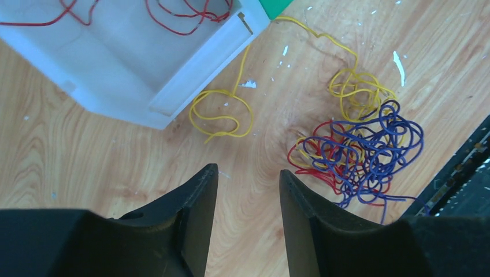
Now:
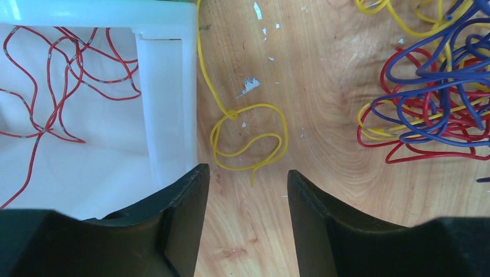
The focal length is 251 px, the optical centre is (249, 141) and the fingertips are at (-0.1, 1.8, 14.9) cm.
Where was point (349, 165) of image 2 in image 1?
[266, 169]
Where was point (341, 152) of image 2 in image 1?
[268, 158]
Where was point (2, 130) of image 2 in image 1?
out of view
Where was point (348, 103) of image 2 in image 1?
[291, 132]
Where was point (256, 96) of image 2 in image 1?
[247, 93]
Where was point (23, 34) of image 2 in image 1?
out of view
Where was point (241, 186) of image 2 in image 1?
[188, 144]
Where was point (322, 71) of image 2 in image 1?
[291, 106]
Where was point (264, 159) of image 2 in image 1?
[220, 132]
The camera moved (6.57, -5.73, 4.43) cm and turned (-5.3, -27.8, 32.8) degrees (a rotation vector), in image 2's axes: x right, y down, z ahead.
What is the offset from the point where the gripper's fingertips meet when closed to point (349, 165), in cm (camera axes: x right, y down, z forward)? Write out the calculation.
In image 1: (266, 169)
Lens distortion: small
Without the rotation = (266, 169) rotated by (5.3, 27.8, -32.8) degrees = (405, 95)
Parallax in y = 95 - 165 = -70 px
Pixels from centre = 95 - 141 = -46 px
Depth = (focal length * move down - pixels from centre * move ahead) / parallax = (251 * (-5.73) - (-46) * 4.43) / (-70) = (-1438.23 - (-203.78)) / (-70) = -1234.45 / (-70) = 17.6 cm
Right of the camera = (x - centre x) * depth / focal length = (349 - 249) * 17.6 / 251 = 7.0 cm
Down from the camera = (y - centre y) * depth / focal length = (165 - 141) * 17.6 / 251 = 1.7 cm
Offset = (right, down, depth) - fingertips = (7.0, 1.7, 17.6) - (-0.1, 1.8, 14.9) = (7.1, -0.1, 2.7) cm
Between the fingers? no
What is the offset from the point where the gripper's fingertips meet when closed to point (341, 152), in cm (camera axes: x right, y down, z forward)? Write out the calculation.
In image 1: (268, 158)
Lens distortion: small
Without the rotation = (268, 158) rotated by (5.3, 27.8, -32.8) degrees = (400, 82)
Parallax in y = 82 - 152 = -70 px
Pixels from centre = 82 - 141 = -59 px
Depth = (focal length * move down - pixels from centre * move ahead) / parallax = (251 * (-5.73) - (-59) * 4.43) / (-70) = (-1438.23 - (-261.37)) / (-70) = -1176.86 / (-70) = 16.8 cm
Right of the camera = (x - centre x) * depth / focal length = (341 - 249) * 16.8 / 251 = 6.2 cm
Down from the camera = (y - centre y) * depth / focal length = (152 - 141) * 16.8 / 251 = 0.7 cm
Offset = (right, down, depth) - fingertips = (6.2, 0.7, 16.8) - (-0.1, 1.8, 14.9) = (6.3, -1.1, 1.9) cm
Between the fingers? no
